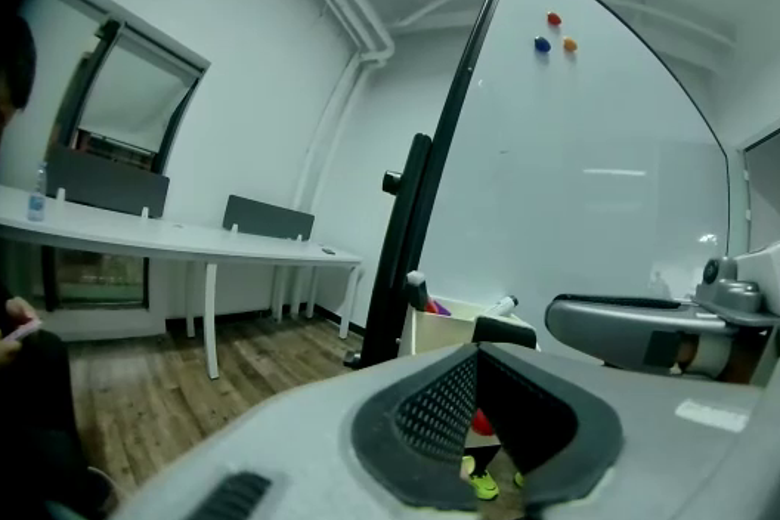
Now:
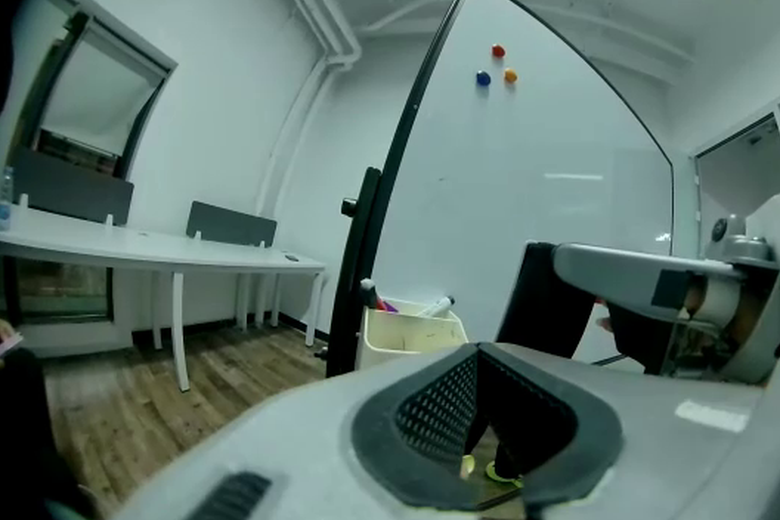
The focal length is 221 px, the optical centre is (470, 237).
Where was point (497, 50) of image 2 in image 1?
[552, 18]
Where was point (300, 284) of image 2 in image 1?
[336, 277]
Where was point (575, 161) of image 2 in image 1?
[640, 144]
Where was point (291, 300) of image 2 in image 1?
[327, 293]
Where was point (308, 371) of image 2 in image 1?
[338, 363]
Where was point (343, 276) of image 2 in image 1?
[383, 267]
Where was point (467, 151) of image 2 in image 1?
[529, 123]
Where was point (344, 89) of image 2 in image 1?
[379, 86]
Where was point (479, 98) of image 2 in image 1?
[538, 66]
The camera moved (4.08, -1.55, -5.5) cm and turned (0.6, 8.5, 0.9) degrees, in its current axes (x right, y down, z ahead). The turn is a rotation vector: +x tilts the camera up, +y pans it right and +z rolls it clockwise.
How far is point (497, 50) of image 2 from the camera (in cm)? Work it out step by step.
Same point in image 1: (552, 18)
Lens distortion: too large to triangulate
Depth ~ 36.8 cm
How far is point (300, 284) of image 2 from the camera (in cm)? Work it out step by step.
Same point in image 1: (336, 277)
Lens distortion: too large to triangulate
Depth ~ 181.8 cm
